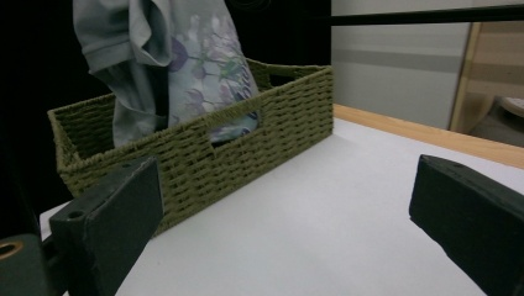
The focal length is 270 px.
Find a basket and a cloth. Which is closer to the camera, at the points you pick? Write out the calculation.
Basket: pixel (204, 170), depth ≈ 33.3 cm
Cloth: pixel (161, 45), depth ≈ 28.0 cm
Comparison: 28.0 < 33.3
Closer: cloth
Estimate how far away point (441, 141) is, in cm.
43.4
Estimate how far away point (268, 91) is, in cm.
35.8
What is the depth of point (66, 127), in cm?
43.7
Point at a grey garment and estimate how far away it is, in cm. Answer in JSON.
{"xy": [122, 27], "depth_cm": 27.1}
